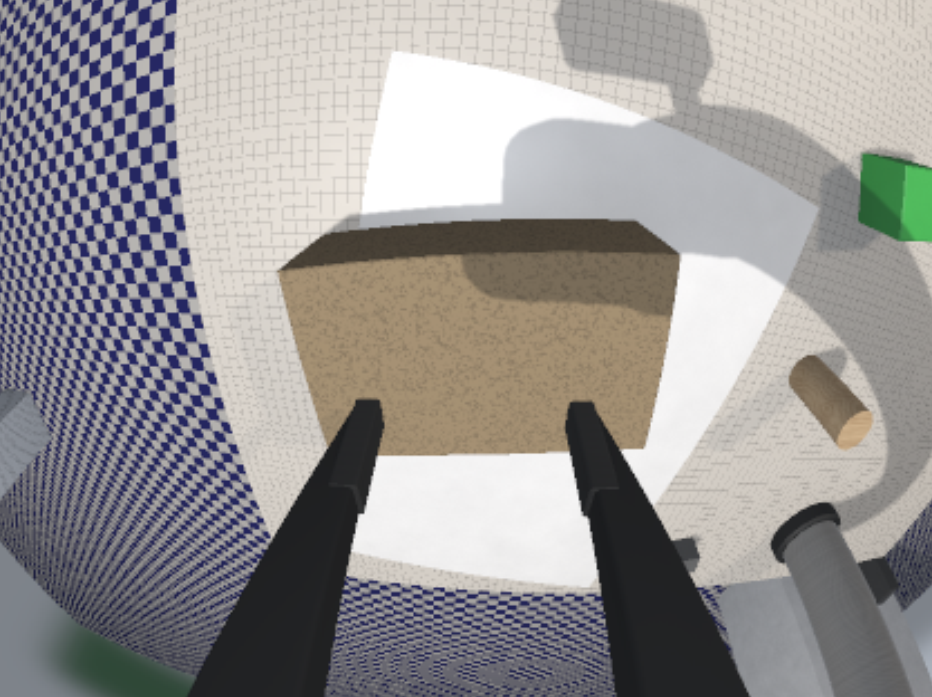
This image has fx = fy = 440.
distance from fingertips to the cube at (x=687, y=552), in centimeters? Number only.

36.6

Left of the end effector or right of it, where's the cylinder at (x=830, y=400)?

right

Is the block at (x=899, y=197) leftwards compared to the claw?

no

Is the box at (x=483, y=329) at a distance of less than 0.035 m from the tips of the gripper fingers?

no

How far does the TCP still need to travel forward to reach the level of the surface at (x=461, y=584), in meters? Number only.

0.136

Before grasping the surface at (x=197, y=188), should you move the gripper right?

no

